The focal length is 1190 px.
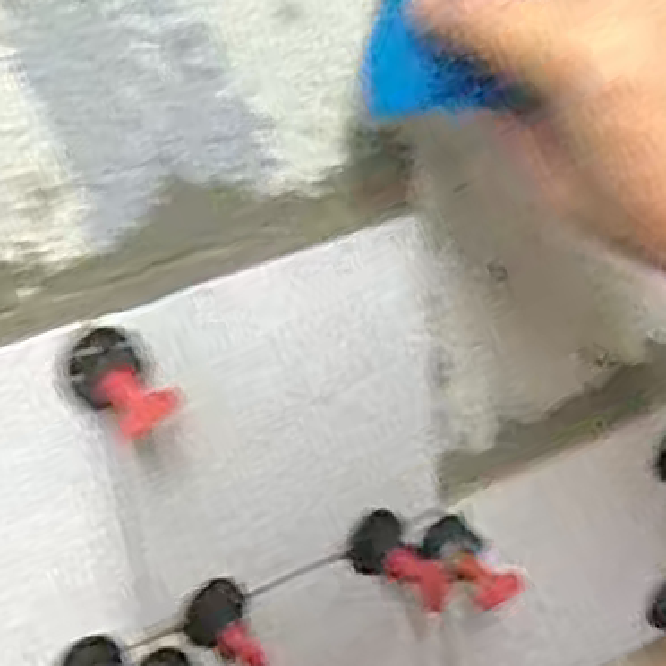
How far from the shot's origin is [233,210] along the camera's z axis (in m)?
0.466

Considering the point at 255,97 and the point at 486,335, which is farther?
the point at 486,335

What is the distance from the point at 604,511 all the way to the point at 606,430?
1.94 inches

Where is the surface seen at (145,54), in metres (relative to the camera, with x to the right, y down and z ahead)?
(-0.067, -0.100, 0.424)

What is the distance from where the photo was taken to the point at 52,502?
440 millimetres

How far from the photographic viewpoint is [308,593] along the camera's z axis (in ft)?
1.744

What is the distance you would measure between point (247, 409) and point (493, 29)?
0.202 m

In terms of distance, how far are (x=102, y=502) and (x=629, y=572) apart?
1.146ft

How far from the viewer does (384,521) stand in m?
0.542

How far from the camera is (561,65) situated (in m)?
0.332

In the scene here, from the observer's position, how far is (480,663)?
61.6 centimetres

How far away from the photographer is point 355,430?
52.2 cm

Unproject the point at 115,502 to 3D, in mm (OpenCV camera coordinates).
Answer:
(-85, 66, 455)

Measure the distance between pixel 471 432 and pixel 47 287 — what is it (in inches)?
9.03

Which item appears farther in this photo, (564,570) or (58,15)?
(564,570)

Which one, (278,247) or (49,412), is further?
(278,247)

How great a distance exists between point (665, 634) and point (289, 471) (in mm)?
297

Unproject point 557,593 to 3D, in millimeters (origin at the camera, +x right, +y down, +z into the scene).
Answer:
(123, 144, 662)

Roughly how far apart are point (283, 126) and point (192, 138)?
3.8cm

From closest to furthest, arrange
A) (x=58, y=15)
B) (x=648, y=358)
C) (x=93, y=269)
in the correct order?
(x=58, y=15)
(x=93, y=269)
(x=648, y=358)

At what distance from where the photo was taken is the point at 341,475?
52.5cm

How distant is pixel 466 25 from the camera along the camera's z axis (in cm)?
35.6

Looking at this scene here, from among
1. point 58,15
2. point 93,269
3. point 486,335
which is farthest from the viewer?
point 486,335
